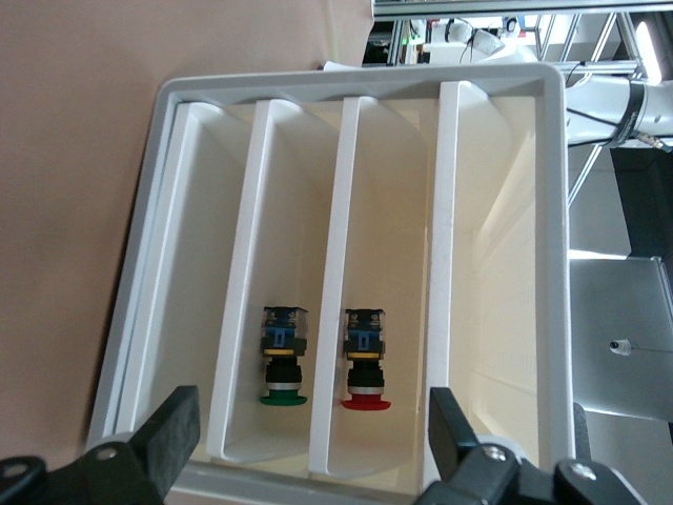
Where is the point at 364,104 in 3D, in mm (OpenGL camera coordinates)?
(18, 110, -294)

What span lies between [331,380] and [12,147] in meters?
0.214

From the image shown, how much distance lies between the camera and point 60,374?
0.247 metres

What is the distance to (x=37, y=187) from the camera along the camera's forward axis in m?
0.223

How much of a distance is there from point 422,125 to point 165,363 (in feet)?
0.877

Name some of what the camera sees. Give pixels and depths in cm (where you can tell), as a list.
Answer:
- green-capped button (284,358): 32.0 cm
- drawer (392,210)

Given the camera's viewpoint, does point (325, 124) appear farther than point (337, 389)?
Yes

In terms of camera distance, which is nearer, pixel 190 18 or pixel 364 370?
pixel 364 370

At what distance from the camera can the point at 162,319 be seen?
11.80 inches

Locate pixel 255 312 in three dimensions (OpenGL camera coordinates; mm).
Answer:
(-64, -42, -306)

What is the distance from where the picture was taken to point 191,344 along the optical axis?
33.6cm

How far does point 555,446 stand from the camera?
0.705 ft

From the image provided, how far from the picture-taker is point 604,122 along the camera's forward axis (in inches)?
25.86

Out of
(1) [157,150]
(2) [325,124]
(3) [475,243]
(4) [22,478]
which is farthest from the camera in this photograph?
(3) [475,243]

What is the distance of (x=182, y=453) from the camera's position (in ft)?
0.447

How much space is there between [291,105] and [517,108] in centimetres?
16.4

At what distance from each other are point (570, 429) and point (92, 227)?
0.307m

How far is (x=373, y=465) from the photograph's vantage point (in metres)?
0.248
